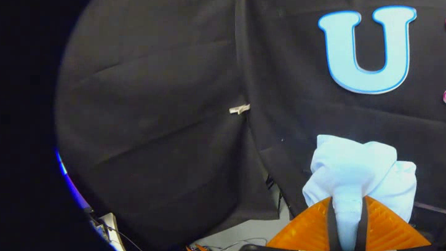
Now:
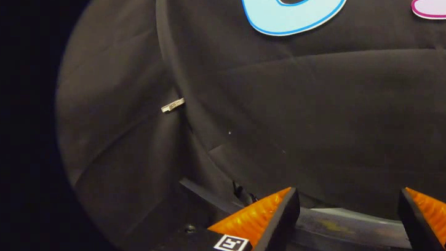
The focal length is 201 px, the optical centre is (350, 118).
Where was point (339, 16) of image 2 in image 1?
[397, 90]
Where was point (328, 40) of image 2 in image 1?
[385, 103]
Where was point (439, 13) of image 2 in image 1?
out of view
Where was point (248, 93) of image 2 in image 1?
[314, 119]
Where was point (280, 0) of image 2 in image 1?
[358, 64]
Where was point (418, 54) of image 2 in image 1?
[440, 125]
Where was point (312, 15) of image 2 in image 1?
[379, 84]
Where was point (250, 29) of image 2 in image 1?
[330, 78]
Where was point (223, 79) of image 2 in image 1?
[295, 103]
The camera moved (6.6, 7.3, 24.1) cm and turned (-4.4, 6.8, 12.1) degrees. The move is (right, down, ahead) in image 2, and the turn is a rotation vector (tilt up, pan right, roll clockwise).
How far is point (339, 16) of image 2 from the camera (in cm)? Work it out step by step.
Same point in image 1: (397, 90)
Lens distortion: too large to triangulate
Estimated depth ≈ 36.5 cm
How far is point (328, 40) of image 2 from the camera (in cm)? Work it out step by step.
Same point in image 1: (385, 103)
Lens distortion: too large to triangulate
Estimated depth ≈ 40.2 cm
